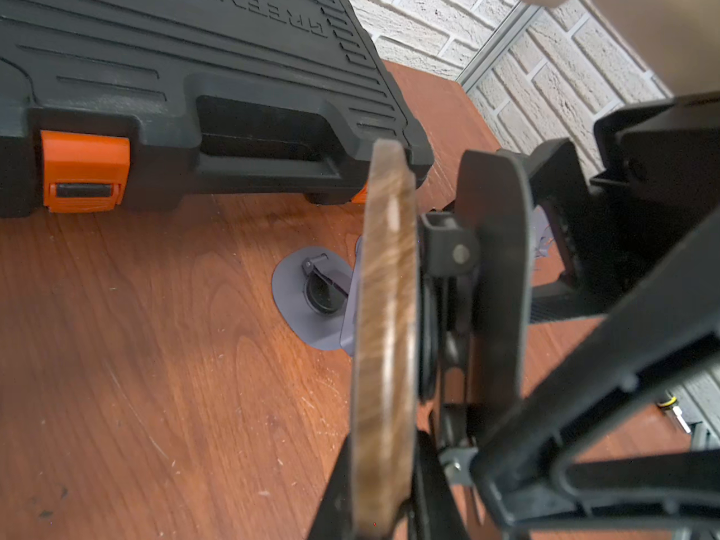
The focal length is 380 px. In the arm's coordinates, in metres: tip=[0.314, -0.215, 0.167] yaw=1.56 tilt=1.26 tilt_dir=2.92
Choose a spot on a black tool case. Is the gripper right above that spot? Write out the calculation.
Black tool case: at (62, 8)
Going straight down, the gripper lands at: (215, 518)
Error right in the image ≈ -0.164 m
Error up in the image ≈ 0.197 m
Image right, in the arm's axes = (cos(yaw), sin(yaw)) = (cos(1.56), sin(1.56)) = (0.011, 1.000)
Image up, in the arm's axes = (-sin(yaw), cos(yaw)) = (-1.000, 0.011)
Move = error right × image right + error up × image up = -0.164 × (0.011, 1.000) + 0.197 × (-1.000, 0.011) = (-0.199, -0.162) m
Target = tip + move = (0.314, -0.215) + (-0.199, -0.162) = (0.115, -0.377) m
Length of the move = √((-0.199)² + (-0.162)²) = 0.257 m
Lined up (within 0.02 m)? 0.257 ≥ 0.02, so no
